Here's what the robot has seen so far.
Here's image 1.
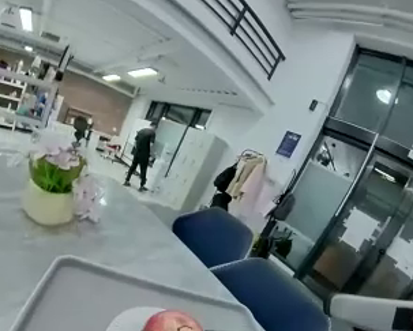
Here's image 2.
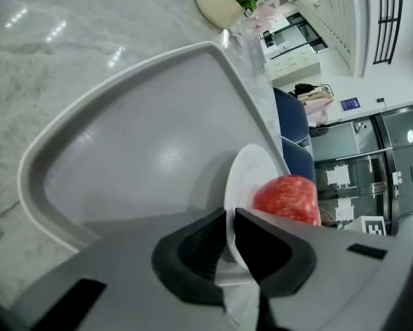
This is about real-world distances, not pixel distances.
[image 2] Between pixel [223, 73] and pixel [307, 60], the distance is 4.2 meters.
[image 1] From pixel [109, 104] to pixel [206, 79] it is 3.9 meters.
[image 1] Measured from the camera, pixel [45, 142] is 0.4 meters away.
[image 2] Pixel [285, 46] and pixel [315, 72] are 1.6 meters apart.
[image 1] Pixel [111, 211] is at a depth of 0.6 meters.
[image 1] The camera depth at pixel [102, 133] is 6.9 meters.
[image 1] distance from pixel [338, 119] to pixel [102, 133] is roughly 6.7 meters
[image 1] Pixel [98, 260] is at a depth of 0.3 meters.
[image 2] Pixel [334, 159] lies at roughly 2.3 meters from the camera.
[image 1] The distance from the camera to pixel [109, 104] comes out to 6.7 meters.
